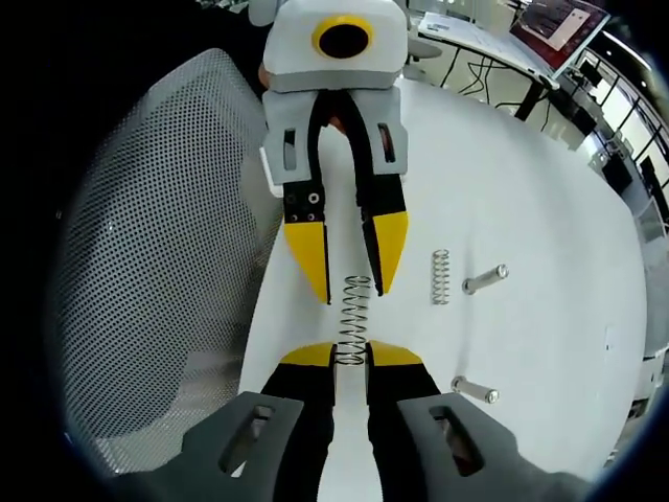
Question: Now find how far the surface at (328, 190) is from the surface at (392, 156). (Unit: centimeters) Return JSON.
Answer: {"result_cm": 12.6}

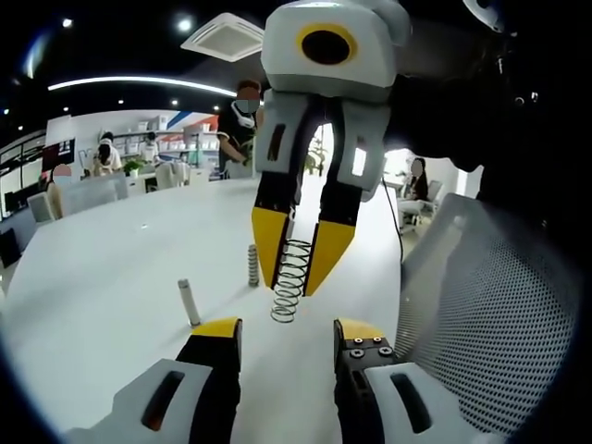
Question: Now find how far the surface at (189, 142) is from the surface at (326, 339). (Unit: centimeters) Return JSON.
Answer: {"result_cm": 442.8}

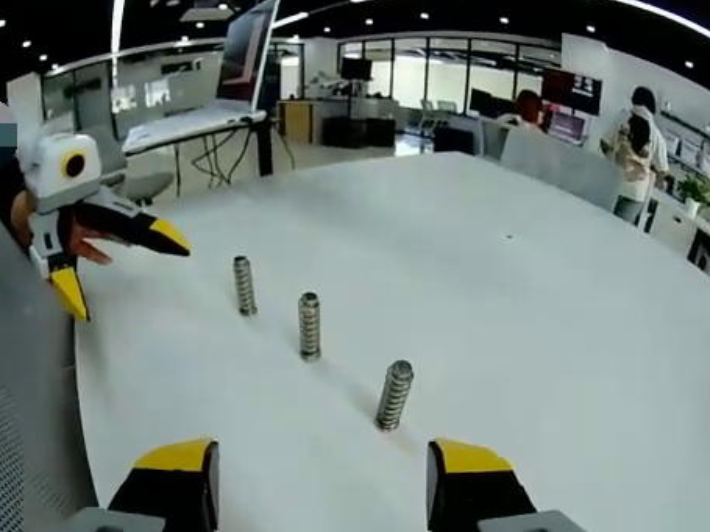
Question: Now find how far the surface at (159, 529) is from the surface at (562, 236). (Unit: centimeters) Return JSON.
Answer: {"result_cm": 70.1}

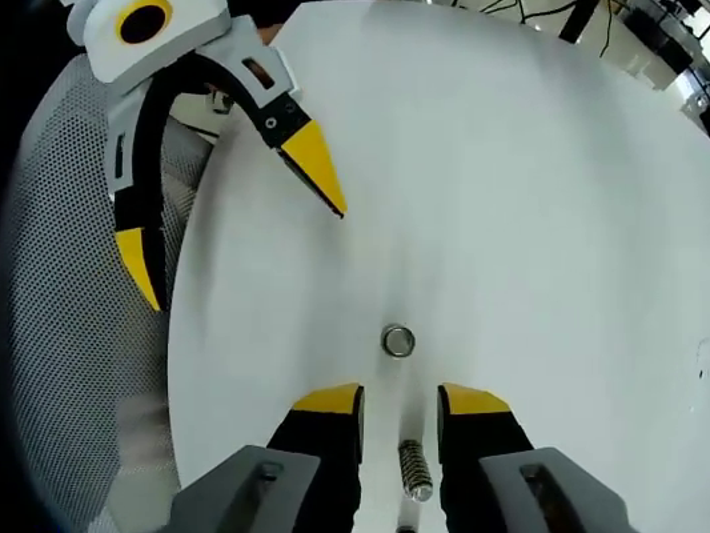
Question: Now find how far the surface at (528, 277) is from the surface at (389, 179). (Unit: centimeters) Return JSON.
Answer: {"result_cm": 12.6}

